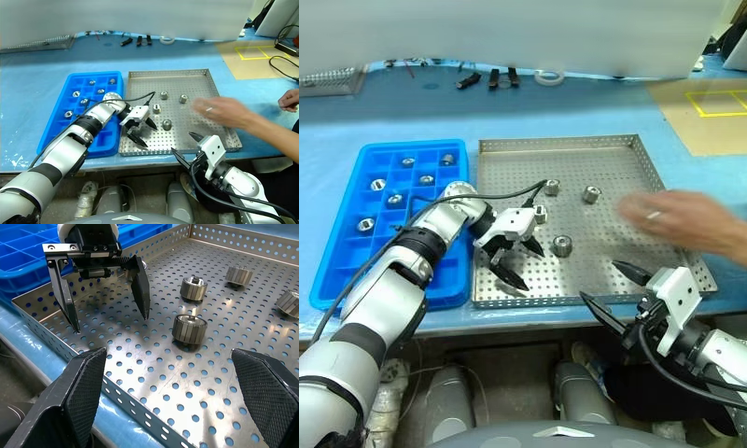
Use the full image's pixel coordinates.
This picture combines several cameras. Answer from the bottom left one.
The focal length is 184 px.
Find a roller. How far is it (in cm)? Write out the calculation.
Position in the image: (189, 328)
Opposite edges: (172, 326), (204, 333)
Apparent size = sqrt((204 - 172)^2 + (333 - 326)^2) = 33 px
Real size ≈ 3.5 cm
Distance from the camera = focal length * real size / apparent size = 184 * 3.5 / 33 = 19.5 cm
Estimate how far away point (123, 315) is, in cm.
24.1
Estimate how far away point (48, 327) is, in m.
0.23
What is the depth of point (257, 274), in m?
0.32
